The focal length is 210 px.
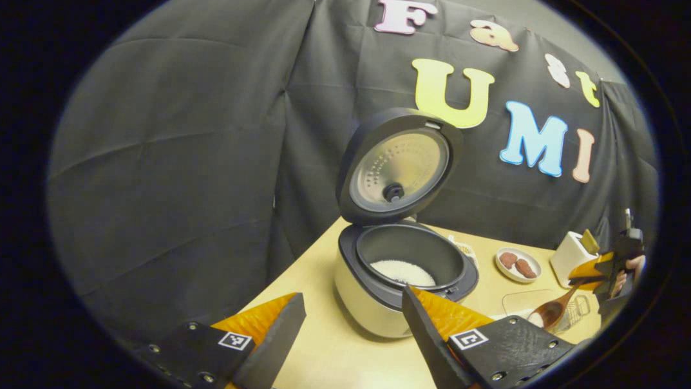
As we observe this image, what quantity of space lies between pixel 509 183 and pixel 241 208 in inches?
44.14

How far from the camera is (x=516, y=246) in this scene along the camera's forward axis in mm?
659

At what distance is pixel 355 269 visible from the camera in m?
0.308

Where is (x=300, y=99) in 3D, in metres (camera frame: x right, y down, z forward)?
(-0.204, -0.478, 0.811)

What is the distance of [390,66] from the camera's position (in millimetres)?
682

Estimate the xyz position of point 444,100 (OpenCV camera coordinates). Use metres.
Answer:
(0.385, -0.421, 0.664)

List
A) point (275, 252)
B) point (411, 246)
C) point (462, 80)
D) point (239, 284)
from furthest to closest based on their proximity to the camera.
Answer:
point (275, 252), point (239, 284), point (462, 80), point (411, 246)

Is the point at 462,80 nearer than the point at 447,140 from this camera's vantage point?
No

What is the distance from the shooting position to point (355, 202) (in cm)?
39.1

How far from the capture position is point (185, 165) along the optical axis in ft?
1.668

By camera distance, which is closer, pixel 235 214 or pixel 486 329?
pixel 486 329

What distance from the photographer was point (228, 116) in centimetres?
59.8

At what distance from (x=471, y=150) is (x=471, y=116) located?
159mm

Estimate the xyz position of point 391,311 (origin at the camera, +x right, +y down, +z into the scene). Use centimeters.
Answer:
(6.3, 18.6, 24.0)

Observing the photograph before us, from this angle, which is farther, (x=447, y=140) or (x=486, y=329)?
(x=447, y=140)

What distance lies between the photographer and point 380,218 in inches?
16.99

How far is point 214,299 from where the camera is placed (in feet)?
2.102

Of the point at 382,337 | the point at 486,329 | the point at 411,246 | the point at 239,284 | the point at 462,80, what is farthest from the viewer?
the point at 239,284

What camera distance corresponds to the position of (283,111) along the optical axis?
81.2cm

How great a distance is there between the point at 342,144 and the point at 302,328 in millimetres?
759

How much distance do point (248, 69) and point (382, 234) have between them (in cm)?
80.1

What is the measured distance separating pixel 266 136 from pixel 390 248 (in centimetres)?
68.0
